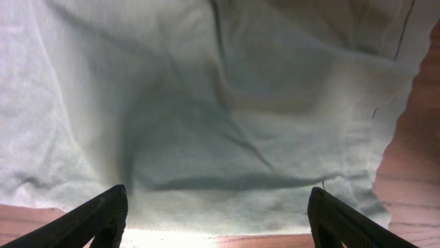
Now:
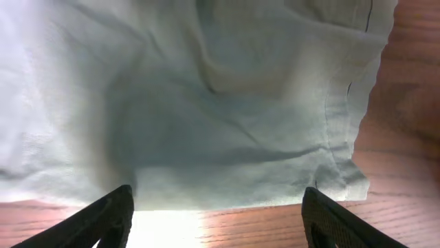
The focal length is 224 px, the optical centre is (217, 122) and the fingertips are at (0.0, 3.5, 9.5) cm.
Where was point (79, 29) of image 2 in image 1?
[102, 55]
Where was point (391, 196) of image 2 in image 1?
[425, 227]
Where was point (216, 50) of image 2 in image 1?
[234, 75]
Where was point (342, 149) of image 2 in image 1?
[361, 178]
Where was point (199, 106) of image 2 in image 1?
[215, 129]
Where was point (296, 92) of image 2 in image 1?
[317, 118]
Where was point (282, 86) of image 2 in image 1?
[300, 112]
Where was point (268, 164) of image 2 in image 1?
[281, 191]
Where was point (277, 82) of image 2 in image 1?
[295, 107]
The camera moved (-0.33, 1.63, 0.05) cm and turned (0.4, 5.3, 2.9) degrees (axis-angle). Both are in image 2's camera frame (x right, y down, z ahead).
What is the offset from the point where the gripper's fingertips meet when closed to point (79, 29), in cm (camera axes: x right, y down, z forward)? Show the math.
In image 1: (102, 55)
Lens distortion: small
With the camera's turn undone = (102, 55) rotated by (-0.4, -5.3, -2.9) degrees = (71, 60)
Disparity in y = 60 - 29 = 31 px
Pixels from centre = 60 - 122 = -62 px
Depth = (focal length * move down - pixels from centre * move ahead) / disparity = (224 * 1.63 - (-62) * 0.05) / 31 = (365.12 - (-3.1)) / 31 = 368.22 / 31 = 11.9 cm
Right of the camera ~ -7.5 cm
Down from the camera ~ -5.0 cm
Offset = (right, down, depth) - fingertips = (-7.5, -5.0, 11.9) - (0.0, 3.5, 9.5) = (-7.5, -8.5, 2.4) cm
Is that point where the fingertips would close? no
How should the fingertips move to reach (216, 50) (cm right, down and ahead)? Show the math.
In image 1: (234, 75)
Lens distortion: small
With the camera's turn undone = (234, 75) rotated by (-0.4, -5.3, -2.9) degrees = (211, 76)
Disparity in y = 76 - 50 = 26 px
Pixels from centre = 76 - 122 = -46 px
Depth = (focal length * move down - pixels from centre * move ahead) / disparity = (224 * 1.63 - (-46) * 0.05) / 26 = (365.12 - (-2.3)) / 26 = 367.42 / 26 = 14.1 cm
Right of the camera = (x - centre x) * depth / focal length = (216 - 217) * 14.1 / 224 = -0.1 cm
Down from the camera = (y - centre y) * depth / focal length = (50 - 122) * 14.1 / 224 = -4.5 cm
Offset = (right, down, depth) - fingertips = (-0.1, -4.5, 14.1) - (0.0, 3.5, 9.5) = (-0.1, -8.0, 4.6) cm
Is that point where the fingertips would close? no
